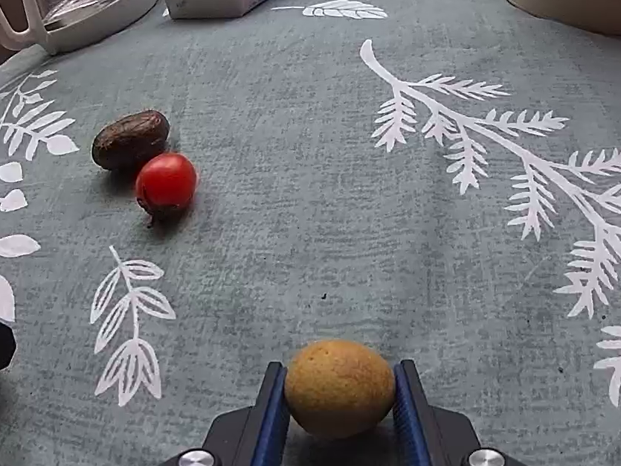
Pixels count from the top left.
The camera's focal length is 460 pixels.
- distance from camera to the smoother yellow-brown fruit?
A) 0.10 m B) 0.17 m
- A
- Tell me how wide the smoother yellow-brown fruit is.
A) 0.01 m B) 0.05 m C) 0.11 m D) 0.03 m
- D
